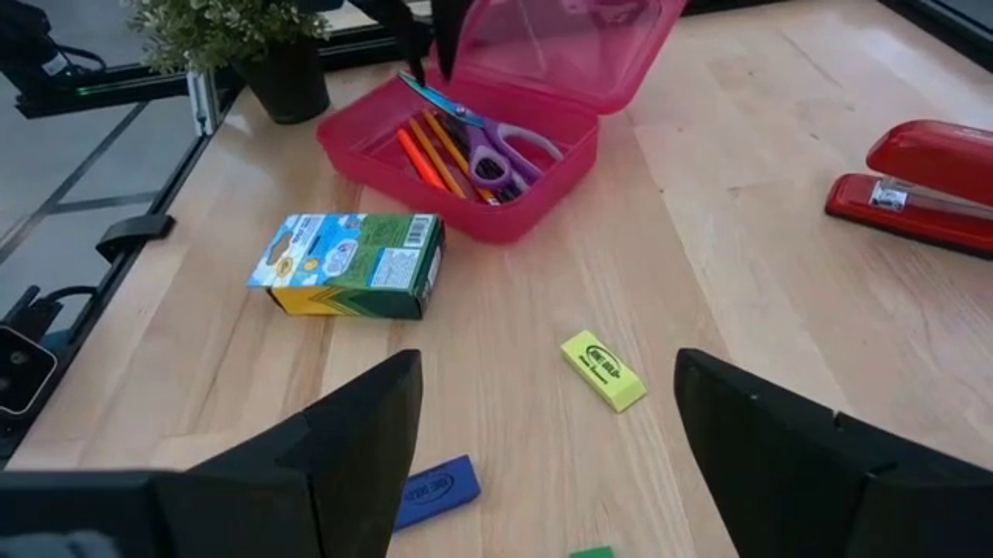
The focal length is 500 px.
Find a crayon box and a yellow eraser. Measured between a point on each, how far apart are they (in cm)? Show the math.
Crayon box: at (349, 264), depth ≈ 32.3 cm
Yellow eraser: at (604, 372), depth ≈ 27.1 cm
Difference in the image plane ≈ 16.4 cm
Depth difference = 32.3 - 27.1 = 5.2 cm
Total distance = √(difference in the image plane² + depth difference²) = √(16.4² + 5.2²) = 17.2 cm
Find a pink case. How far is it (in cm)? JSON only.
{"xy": [536, 70], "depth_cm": 44.6}
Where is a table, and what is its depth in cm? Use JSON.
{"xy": [745, 279], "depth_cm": 30.7}
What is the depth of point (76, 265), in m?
0.413
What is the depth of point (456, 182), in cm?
39.8
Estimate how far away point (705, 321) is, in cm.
29.2
